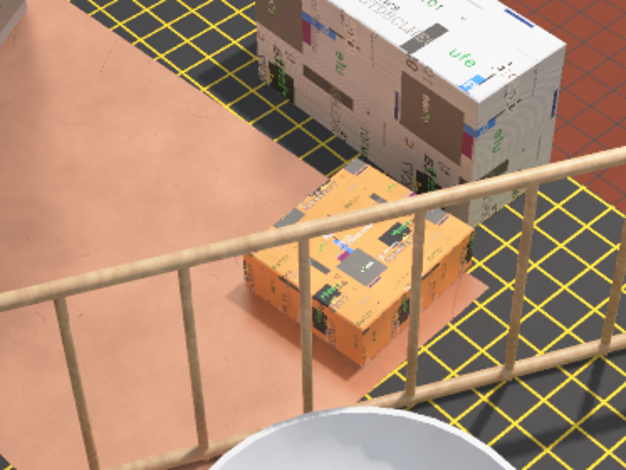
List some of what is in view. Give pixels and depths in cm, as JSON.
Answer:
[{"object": "box", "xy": [405, 57], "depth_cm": 72.1}]

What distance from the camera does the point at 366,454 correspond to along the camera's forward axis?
637mm

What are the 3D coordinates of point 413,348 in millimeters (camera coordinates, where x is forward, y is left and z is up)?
(658, -44, -49)

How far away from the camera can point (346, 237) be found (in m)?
0.723

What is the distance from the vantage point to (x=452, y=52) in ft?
2.355

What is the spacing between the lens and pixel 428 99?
0.725 meters

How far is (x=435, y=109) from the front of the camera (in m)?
0.725

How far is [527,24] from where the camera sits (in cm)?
73.1

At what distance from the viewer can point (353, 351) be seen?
0.702 meters

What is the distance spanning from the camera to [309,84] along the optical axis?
2.636ft
